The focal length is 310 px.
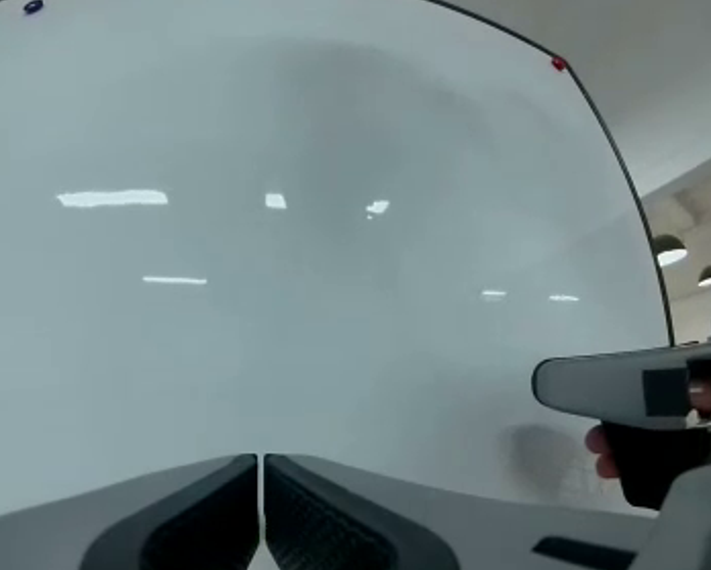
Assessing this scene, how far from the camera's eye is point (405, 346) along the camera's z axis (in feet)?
0.694

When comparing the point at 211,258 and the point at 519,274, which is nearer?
the point at 211,258

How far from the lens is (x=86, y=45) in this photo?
193 millimetres

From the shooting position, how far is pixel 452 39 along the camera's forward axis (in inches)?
14.63

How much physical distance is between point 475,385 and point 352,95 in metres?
0.266

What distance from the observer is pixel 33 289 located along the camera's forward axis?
0.131m

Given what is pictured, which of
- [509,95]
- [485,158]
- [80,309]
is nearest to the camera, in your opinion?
[80,309]

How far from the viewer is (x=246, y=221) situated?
0.645 feet

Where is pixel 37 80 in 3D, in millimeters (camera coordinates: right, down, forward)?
(-287, -211, 165)

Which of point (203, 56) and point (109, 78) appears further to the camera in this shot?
point (203, 56)

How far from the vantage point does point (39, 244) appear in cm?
13.9

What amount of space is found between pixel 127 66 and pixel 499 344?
40.3 centimetres

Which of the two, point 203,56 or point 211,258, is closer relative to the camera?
point 211,258

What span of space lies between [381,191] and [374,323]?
0.343 ft

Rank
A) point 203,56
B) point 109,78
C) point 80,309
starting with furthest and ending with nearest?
point 203,56
point 109,78
point 80,309

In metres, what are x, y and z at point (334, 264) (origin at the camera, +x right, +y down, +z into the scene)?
(-0.014, -0.014, 0.209)

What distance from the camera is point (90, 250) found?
15.3 cm

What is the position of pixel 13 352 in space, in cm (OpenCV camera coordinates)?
(-21.3, 4.2, 11.6)

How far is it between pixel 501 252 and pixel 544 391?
5.81 inches

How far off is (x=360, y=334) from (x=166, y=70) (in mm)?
282

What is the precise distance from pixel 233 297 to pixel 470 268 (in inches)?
7.16

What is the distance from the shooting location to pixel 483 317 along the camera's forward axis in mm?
241

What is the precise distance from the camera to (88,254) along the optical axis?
0.152 m
